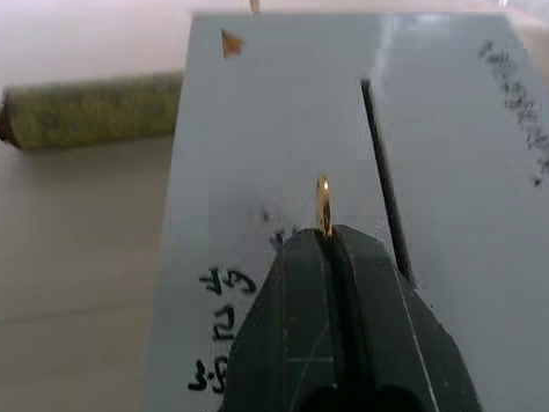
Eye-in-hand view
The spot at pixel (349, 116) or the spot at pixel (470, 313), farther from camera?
The spot at pixel (349, 116), I'd say.
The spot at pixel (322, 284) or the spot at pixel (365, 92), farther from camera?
The spot at pixel (365, 92), I'd say.
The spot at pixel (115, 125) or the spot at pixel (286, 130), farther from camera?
The spot at pixel (115, 125), I'd say.
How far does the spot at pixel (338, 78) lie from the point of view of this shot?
It's about 15.6 cm away.
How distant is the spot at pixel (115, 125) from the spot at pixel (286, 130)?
~19.5 cm
